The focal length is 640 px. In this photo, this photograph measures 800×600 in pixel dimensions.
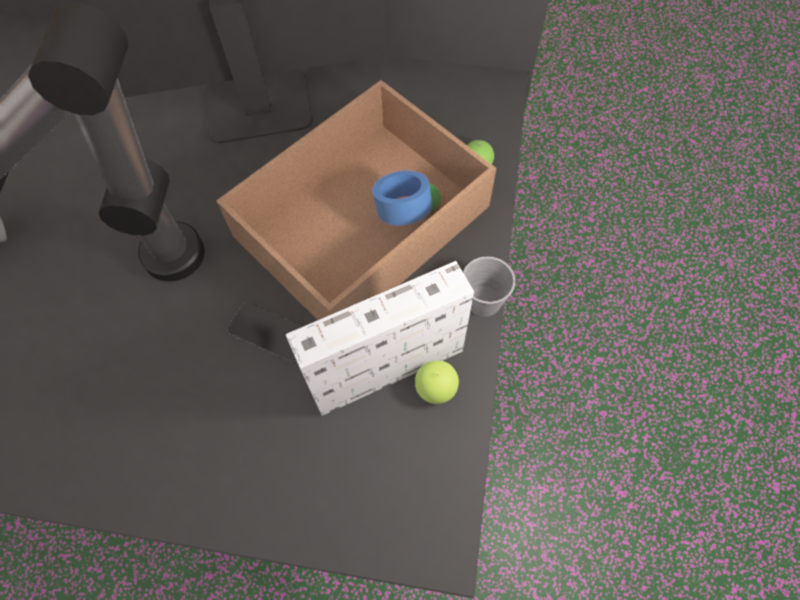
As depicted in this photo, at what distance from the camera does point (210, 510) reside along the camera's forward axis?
1.006 metres

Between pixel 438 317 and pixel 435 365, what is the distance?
0.448 feet

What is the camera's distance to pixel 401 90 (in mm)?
1385

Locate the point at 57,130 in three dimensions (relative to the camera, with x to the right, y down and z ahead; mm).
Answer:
(-727, -360, 1352)

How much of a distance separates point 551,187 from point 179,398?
1.443m

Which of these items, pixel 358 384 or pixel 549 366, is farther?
pixel 549 366

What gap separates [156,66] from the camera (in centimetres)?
122.2

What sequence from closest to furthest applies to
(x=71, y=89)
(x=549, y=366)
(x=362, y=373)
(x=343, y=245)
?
(x=71, y=89)
(x=362, y=373)
(x=343, y=245)
(x=549, y=366)

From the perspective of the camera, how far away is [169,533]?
3.253ft

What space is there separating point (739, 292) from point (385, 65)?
1.270m

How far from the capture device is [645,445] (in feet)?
5.650

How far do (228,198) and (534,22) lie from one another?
71.0 centimetres

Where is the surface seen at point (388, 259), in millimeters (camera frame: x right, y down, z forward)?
(-19, -68, 1062)

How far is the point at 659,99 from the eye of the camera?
7.404 feet

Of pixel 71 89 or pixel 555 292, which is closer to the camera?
pixel 71 89

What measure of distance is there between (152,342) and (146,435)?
0.551 feet

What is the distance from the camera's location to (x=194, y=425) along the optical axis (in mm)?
1066

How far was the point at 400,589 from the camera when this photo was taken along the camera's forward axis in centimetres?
157.7

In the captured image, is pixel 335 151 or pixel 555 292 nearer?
pixel 335 151

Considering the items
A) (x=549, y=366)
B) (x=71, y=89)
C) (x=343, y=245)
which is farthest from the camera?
(x=549, y=366)

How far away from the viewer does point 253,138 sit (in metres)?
1.333

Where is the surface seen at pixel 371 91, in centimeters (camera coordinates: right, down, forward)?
(-5.5, -40.1, 122.6)

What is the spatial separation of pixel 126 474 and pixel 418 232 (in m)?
0.622
